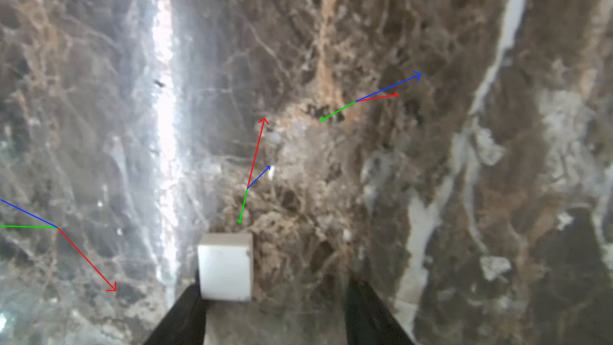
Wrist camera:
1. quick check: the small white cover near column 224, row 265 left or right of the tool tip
left
